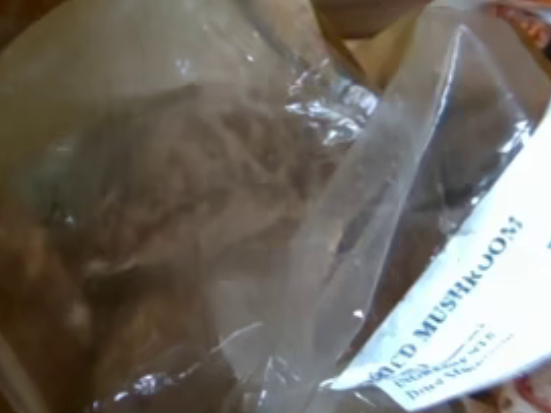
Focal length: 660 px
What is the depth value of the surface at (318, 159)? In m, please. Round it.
0.11 m.

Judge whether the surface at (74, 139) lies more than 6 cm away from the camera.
Yes.

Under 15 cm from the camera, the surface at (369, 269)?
Yes.

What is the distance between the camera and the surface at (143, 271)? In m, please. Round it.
0.10 m.

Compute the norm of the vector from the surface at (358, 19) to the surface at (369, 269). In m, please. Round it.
0.06 m.

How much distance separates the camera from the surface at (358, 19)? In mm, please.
138 mm.

